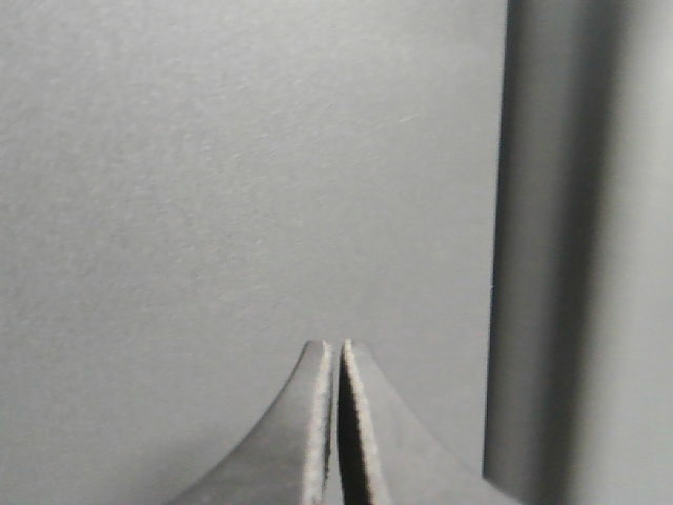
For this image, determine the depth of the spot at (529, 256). about 31.7 centimetres
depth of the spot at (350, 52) about 23.6 centimetres
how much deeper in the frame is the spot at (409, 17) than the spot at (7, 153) about 8.8 centimetres
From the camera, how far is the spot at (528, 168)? about 31.4 centimetres
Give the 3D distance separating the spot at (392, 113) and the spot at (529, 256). about 13.1 centimetres
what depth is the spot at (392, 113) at about 25.6 centimetres
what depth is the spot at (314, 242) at about 23.8 centimetres
